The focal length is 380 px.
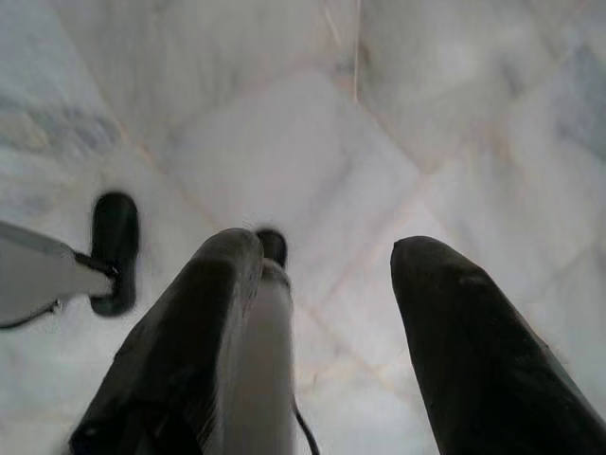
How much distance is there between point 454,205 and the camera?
641mm

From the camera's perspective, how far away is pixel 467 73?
0.628 metres

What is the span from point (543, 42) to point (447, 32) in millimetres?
162

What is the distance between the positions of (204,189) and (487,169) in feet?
1.533

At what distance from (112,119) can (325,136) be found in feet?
1.103

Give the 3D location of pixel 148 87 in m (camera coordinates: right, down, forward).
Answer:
(-0.240, -0.207, 0.602)

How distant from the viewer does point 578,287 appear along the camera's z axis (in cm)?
66.2

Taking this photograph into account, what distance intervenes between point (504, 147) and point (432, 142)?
124 mm

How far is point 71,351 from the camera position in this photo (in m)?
0.628

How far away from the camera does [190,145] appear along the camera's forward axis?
0.611 meters

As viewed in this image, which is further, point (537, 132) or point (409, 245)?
point (537, 132)

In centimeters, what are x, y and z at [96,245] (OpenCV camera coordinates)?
(-31.7, 3.9, 59.4)

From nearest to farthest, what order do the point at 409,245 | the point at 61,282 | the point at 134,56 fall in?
the point at 409,245
the point at 61,282
the point at 134,56

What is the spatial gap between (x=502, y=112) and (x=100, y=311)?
2.368 ft

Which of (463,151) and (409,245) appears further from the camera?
(463,151)

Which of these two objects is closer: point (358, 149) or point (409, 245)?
point (409, 245)

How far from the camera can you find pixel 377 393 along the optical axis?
0.655 m

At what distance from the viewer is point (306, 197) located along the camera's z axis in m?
0.628

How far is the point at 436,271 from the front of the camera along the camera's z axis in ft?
0.252

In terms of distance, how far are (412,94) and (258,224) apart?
0.327m

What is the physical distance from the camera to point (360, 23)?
0.614 metres

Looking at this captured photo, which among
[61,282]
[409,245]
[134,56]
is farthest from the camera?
[134,56]

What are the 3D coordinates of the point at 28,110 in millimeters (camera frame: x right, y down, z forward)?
(-421, -169, 596)
